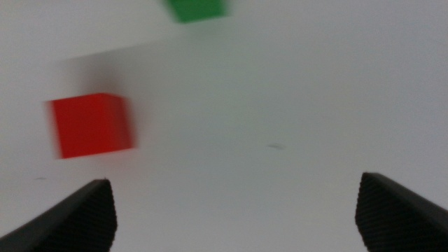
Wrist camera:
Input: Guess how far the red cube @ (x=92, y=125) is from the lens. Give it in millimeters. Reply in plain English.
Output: Measured from the camera, the red cube @ (x=92, y=125) is 258 millimeters away.
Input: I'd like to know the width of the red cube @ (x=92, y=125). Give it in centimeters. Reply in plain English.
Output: In reality, the red cube @ (x=92, y=125) is 4.9 centimeters wide.
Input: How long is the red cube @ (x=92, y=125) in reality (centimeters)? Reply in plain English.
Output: Taking its longest dimension, the red cube @ (x=92, y=125) measures about 7.0 centimeters.
